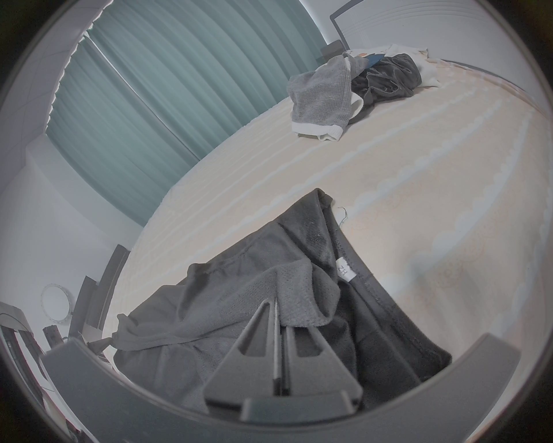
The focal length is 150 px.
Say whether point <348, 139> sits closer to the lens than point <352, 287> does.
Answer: No
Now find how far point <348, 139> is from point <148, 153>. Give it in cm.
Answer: Around 192.5 centimeters, point to point.
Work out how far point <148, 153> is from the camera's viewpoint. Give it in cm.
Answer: It's 122.4 centimeters away.
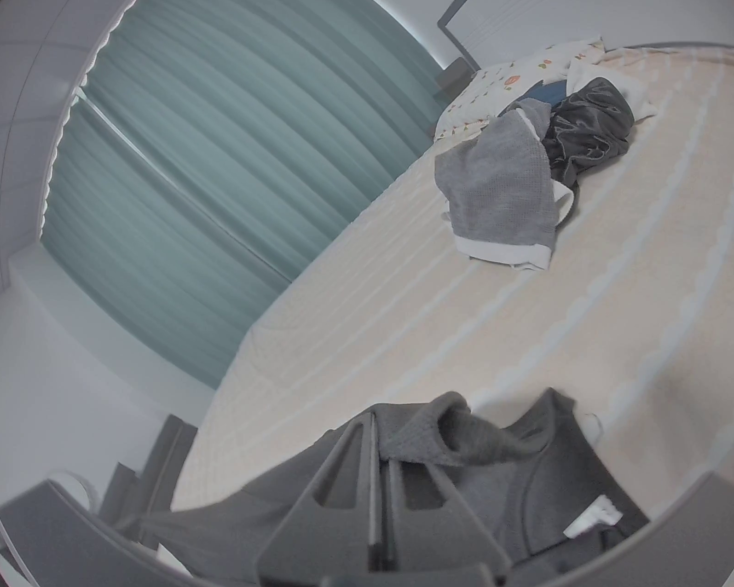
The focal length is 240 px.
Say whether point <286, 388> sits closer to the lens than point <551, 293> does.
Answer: No
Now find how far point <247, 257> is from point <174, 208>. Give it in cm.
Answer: Around 63.5 centimeters, point to point.
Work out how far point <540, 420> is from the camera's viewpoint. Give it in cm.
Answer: It's 12.6 centimeters away.
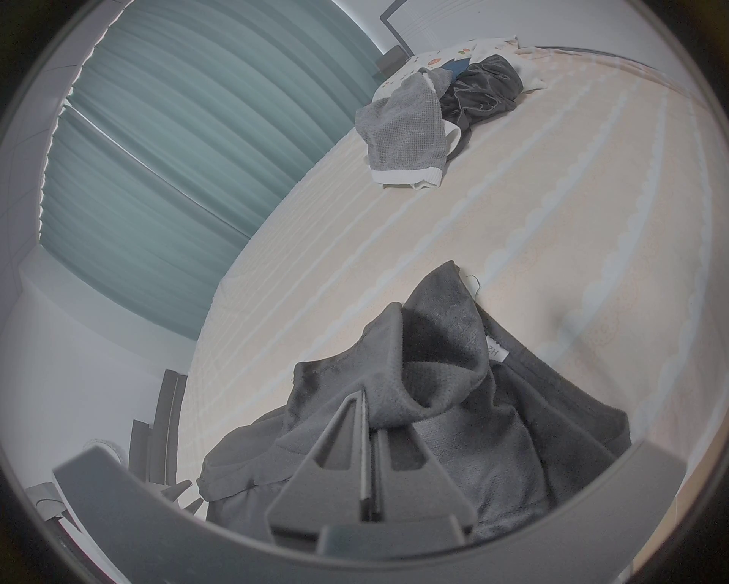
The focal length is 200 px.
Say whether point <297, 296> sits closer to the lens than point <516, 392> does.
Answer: No
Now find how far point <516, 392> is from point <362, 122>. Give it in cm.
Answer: Around 40.5 centimeters, point to point.
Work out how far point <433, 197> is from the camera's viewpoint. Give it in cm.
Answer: It's 23.1 centimeters away.
